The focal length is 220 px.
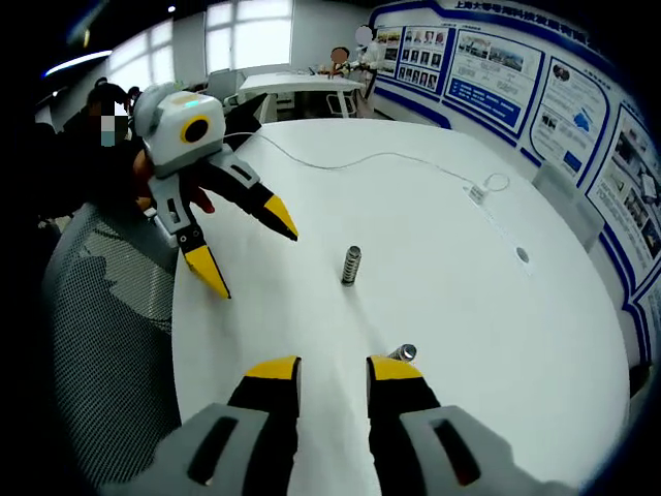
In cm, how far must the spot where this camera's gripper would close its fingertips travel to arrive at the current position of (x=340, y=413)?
9.4

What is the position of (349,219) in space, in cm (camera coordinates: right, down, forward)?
(2.2, -5.4, 32.6)

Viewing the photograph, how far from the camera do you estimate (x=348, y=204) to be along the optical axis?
34.9 cm

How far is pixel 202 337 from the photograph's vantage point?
0.20 meters

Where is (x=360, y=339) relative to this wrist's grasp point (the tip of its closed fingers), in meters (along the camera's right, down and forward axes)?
(0.023, 0.026, 0.088)

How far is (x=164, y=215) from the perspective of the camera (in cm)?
13.6

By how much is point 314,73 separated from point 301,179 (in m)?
2.97

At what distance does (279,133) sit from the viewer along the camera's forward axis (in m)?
0.54

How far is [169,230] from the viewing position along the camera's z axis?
0.14 m

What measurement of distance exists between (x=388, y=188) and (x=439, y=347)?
0.965 feet

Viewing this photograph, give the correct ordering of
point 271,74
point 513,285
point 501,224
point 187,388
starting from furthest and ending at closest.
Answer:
point 271,74
point 501,224
point 513,285
point 187,388

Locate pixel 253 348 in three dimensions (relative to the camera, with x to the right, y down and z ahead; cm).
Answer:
(-8.3, 9.5, 19.7)

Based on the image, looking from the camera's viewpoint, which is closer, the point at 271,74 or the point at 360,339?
the point at 360,339

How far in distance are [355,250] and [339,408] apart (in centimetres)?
15.5

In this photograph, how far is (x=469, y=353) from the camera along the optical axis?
0.668ft

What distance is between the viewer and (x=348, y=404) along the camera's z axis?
17.0 centimetres

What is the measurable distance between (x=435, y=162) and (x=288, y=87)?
1755 mm

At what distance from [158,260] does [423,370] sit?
37.1 centimetres

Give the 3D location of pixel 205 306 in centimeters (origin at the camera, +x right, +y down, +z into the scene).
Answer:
(-15.2, 6.0, 21.8)

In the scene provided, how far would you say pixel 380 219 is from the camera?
33.3 centimetres

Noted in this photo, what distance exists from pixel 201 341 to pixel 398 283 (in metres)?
0.24

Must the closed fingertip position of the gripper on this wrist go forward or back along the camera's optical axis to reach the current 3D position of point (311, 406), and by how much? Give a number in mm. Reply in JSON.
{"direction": "forward", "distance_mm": 41}

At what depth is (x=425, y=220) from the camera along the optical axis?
34.3 centimetres

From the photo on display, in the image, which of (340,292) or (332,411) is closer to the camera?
(332,411)

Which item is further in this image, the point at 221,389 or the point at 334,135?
the point at 334,135

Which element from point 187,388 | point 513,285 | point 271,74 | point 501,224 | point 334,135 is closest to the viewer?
point 187,388

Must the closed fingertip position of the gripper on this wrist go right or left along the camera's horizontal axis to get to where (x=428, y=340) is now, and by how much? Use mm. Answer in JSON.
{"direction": "right", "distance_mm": 101}
